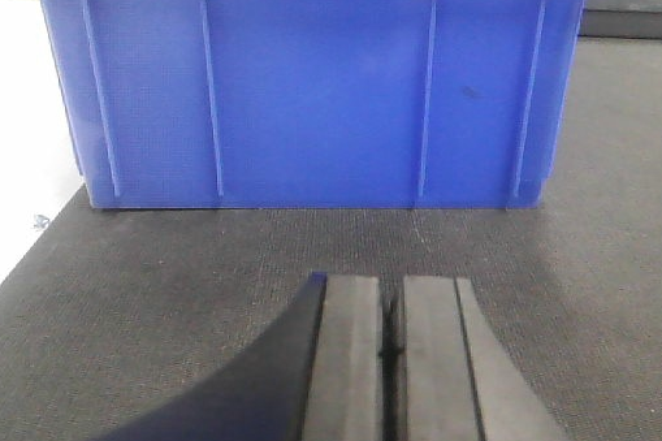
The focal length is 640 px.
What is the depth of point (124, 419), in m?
0.265
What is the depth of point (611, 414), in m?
0.283
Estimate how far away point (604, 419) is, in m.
0.280
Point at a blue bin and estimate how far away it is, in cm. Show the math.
Location: (255, 57)
Edges: (56, 57), (571, 57)
Apparent size = 571 - 56 = 515 px
Physical size ~ 31.3 cm
Distance from the camera = focal length * physical size / apparent size = 640 * 31.3 / 515 = 38.9 cm
